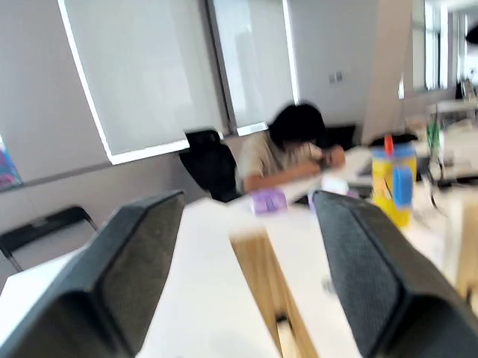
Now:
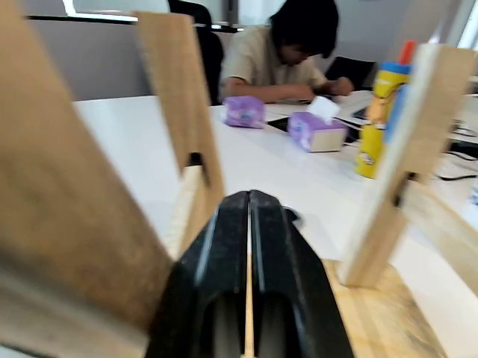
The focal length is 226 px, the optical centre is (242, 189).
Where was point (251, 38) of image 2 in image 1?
[257, 145]
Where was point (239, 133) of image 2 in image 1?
[272, 222]
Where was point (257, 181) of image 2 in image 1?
[307, 266]
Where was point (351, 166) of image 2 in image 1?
hidden
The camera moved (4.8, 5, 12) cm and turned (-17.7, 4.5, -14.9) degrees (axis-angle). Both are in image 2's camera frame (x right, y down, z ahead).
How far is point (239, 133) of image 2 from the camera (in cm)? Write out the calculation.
In image 1: (272, 222)
Lens distortion: small
With the camera's turn undone = (272, 222) rotated by (17.7, -4.5, 14.9) degrees = (254, 157)
Disparity in y = 157 − 133 = 24 px
Pixels from centre = 157 − 189 = -32 px
Depth = (focal length × move down − pixels from centre × move ahead) / disparity = (226 × 5 − (-32) × 12) / 24 = (1130 − (-384)) / 24 = 1514 / 24 = 63.1 cm
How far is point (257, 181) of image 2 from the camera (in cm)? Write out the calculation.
In image 1: (307, 266)
Lens distortion: small
With the camera's turn undone = (307, 266) rotated by (17.7, -4.5, 14.9) degrees = (273, 204)
Disparity in y = 204 − 181 = 23 px
Pixels from centre = 204 − 189 = 15 px
Depth = (focal length × move down − pixels from centre × move ahead) / disparity = (226 × 5 − 15 × 12) / 23 = (1130 − 180) / 23 = 950 / 23 = 41.3 cm
